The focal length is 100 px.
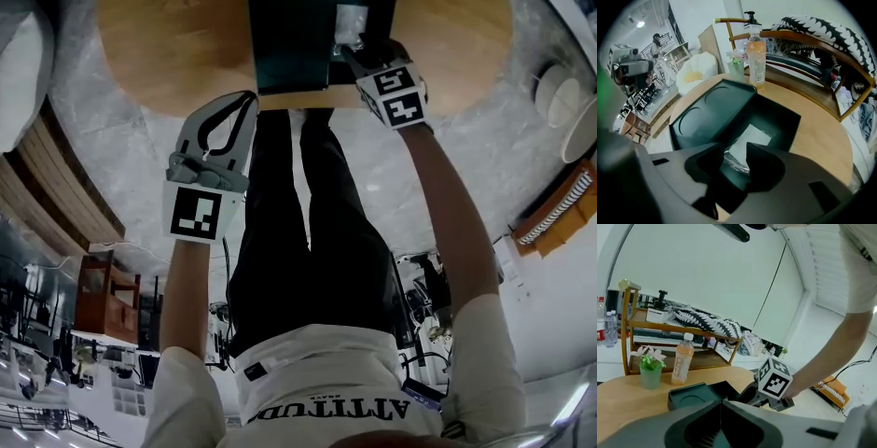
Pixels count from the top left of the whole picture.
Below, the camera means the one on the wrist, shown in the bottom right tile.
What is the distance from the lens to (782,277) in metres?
1.69

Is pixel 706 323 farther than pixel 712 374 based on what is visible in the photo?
No

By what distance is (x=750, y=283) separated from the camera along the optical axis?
48.49 inches

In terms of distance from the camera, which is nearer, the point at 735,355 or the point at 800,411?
the point at 735,355

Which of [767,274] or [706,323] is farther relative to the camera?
[767,274]

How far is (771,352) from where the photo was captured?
2378mm

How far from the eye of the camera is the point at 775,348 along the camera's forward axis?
2739mm

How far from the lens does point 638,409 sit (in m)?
0.14

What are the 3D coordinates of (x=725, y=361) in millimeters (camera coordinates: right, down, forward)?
(-90, 208, 773)

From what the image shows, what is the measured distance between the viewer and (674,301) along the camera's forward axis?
0.72m

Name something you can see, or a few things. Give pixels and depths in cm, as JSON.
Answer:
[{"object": "wooden shelf", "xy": [670, 327], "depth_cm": 33.1}, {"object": "container", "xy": [692, 397], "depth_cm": 23.7}]

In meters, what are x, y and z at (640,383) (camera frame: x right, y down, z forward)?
(-0.365, 0.167, 0.226)

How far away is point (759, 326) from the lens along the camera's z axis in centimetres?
173.0

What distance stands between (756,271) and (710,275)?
695 millimetres

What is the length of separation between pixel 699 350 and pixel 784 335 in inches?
105.32

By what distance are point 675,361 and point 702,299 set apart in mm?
751

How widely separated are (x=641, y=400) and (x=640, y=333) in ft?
2.58

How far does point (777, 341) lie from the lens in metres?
2.67
